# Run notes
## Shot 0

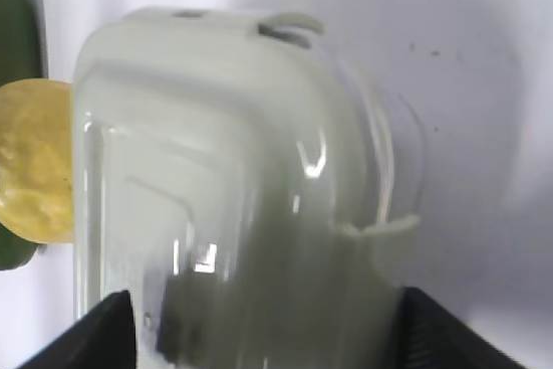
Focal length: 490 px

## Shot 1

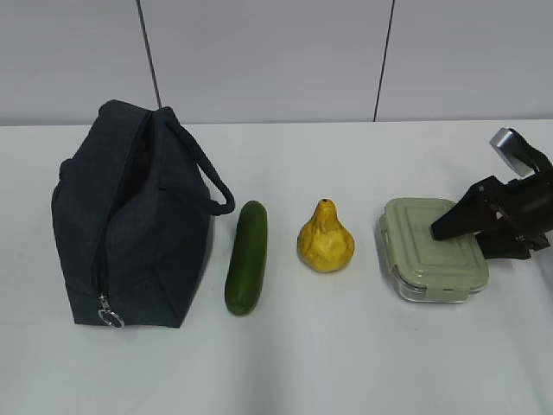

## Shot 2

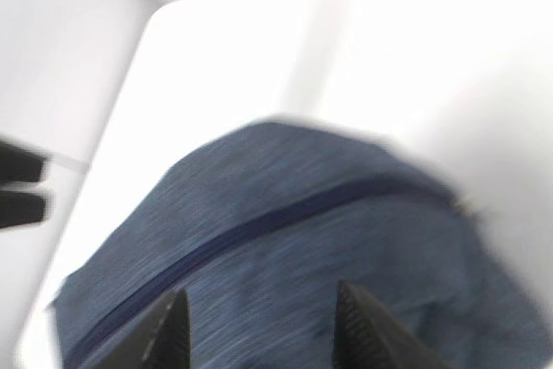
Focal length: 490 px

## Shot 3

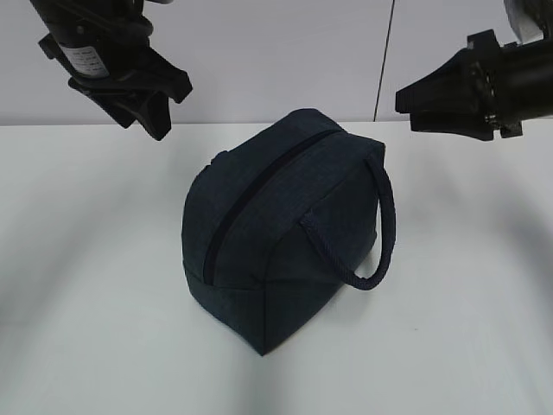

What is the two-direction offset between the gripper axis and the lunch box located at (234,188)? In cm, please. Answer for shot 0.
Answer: Jog 0.5 cm left and 4.0 cm up.
